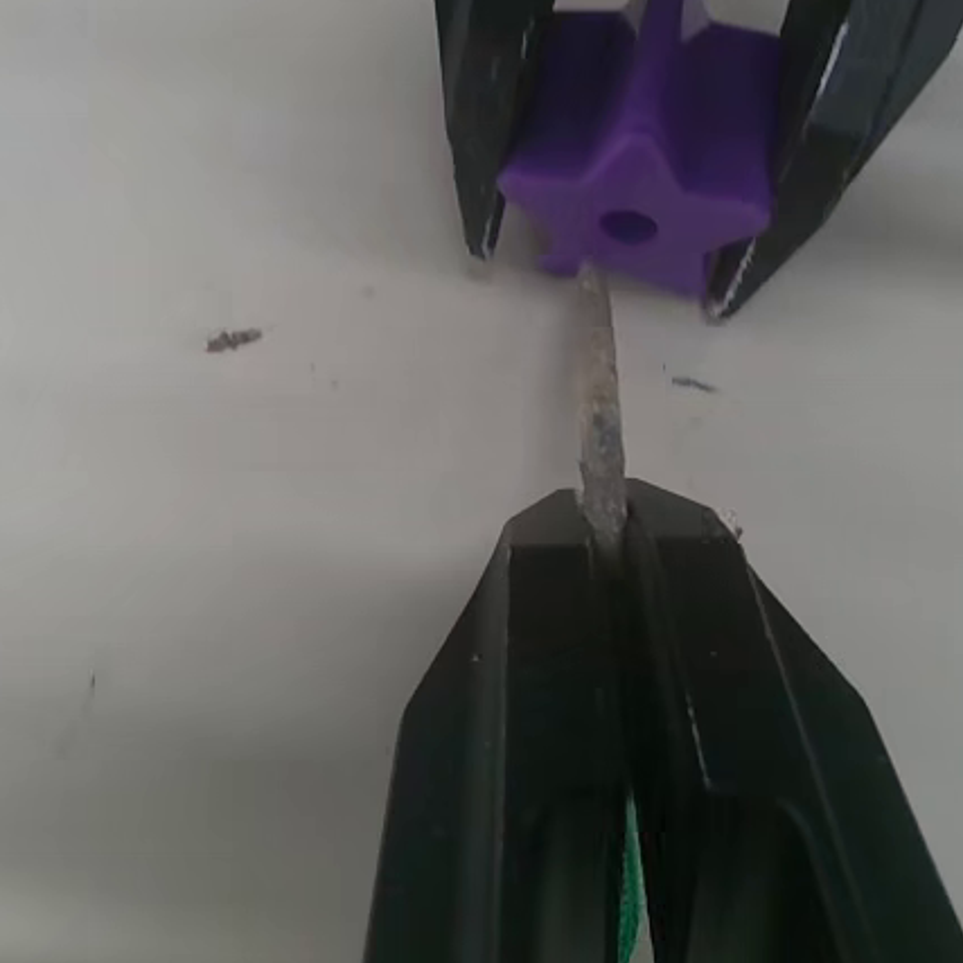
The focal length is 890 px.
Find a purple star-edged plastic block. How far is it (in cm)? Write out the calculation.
Pixel: (639, 165)
Opposite edges: (534, 101), (770, 139)
Size in the image = sqrt((770 - 534)^2 + (139 - 101)^2) = 239 px
Real size: about 2.8 cm
Distance = focal length * real size / size in the image = 890 * 2.8 / 239 = 10.4 cm
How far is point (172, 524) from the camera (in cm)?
10.7
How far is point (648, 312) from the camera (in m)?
0.120
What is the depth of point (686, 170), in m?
0.100
